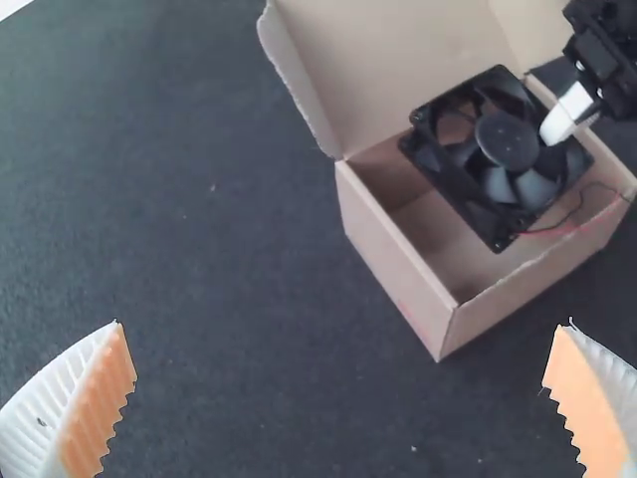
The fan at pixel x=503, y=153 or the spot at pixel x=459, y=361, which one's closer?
the fan at pixel x=503, y=153

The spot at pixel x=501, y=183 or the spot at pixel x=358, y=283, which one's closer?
the spot at pixel x=501, y=183

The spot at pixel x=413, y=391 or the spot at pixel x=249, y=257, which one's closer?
the spot at pixel x=413, y=391

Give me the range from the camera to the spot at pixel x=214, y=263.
416 mm

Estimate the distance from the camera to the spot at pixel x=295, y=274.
408 mm

